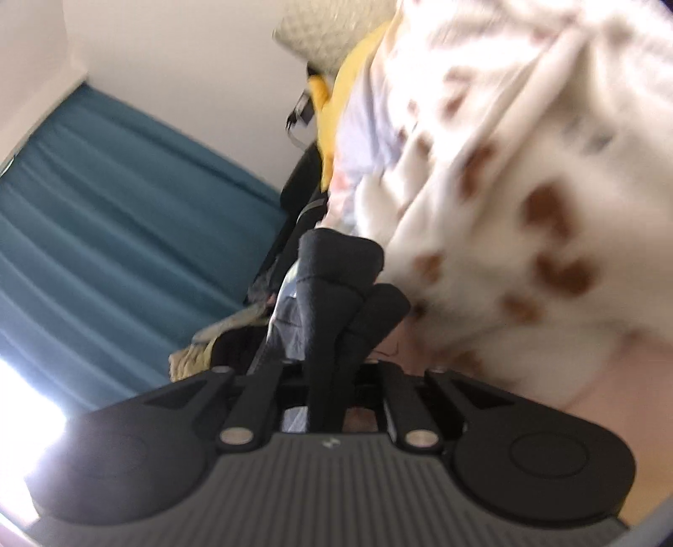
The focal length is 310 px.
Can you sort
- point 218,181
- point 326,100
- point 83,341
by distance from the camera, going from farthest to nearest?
point 218,181
point 83,341
point 326,100

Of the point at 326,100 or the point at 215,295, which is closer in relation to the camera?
the point at 326,100

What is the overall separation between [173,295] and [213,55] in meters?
1.090

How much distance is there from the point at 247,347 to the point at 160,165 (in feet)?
3.716

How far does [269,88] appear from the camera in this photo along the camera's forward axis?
3.640ft

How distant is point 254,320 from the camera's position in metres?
1.131

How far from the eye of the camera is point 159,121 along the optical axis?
151.2cm

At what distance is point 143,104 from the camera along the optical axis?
1.417 metres

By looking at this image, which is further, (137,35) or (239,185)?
(239,185)

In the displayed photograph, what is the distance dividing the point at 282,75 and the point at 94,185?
44.20 inches

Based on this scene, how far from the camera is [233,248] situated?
1.545m

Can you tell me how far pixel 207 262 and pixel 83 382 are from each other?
868 mm

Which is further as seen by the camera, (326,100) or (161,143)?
(161,143)

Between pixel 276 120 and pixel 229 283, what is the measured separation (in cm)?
79.6

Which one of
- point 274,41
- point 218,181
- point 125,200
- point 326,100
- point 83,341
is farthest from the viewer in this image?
point 218,181

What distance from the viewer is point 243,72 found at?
106.8cm

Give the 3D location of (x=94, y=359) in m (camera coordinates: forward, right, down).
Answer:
(1.114, -1.073, 0.402)

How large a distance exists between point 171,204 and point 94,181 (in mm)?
482

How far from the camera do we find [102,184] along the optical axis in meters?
1.300

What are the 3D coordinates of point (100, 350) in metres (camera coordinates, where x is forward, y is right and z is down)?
(1.139, -1.048, 0.357)

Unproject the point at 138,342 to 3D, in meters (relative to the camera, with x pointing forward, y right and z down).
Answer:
(1.233, -0.872, 0.320)

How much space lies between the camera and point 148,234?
1365 mm

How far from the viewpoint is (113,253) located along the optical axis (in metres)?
1.266
